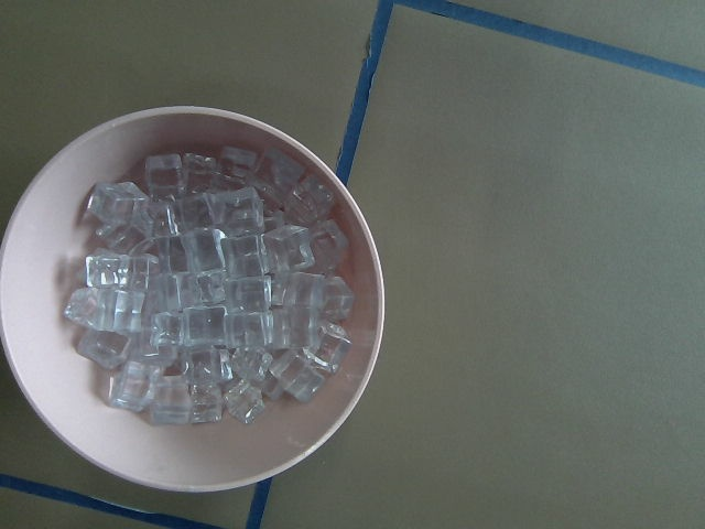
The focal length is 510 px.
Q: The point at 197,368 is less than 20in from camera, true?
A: Yes.
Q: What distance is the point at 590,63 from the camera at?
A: 13.6in.
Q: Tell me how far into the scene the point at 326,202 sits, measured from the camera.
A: 11.3in.
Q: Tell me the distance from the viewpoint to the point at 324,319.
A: 12.4in.
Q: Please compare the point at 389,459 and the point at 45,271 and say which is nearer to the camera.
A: The point at 45,271.
